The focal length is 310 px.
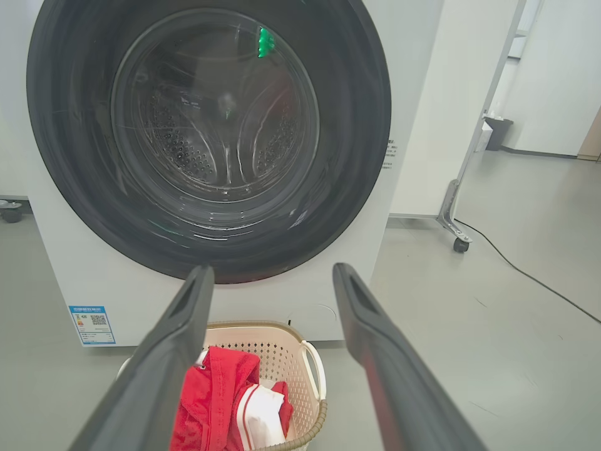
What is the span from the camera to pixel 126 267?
1.595 feet

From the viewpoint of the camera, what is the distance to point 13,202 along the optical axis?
35.56 inches

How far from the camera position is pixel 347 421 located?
56.2 cm

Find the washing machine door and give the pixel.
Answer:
(73,156)

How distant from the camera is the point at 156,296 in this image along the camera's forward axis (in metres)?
0.54

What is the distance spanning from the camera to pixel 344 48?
32.8cm

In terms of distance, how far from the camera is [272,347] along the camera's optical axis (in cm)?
52.0

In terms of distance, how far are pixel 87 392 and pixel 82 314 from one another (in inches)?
5.22

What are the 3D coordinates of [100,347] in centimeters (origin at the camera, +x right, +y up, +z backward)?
(-39.2, -24.2, -56.3)

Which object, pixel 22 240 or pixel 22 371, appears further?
pixel 22 240

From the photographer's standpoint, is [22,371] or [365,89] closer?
[365,89]

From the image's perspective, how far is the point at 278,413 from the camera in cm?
45.1

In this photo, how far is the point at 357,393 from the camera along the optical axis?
2.024 ft

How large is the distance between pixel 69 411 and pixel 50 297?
0.978ft

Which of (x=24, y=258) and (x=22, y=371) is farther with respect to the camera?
(x=24, y=258)

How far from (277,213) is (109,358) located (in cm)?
43.9

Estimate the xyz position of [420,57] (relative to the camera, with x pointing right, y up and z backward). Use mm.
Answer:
(141, 198, -367)

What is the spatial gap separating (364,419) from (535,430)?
1.142 feet
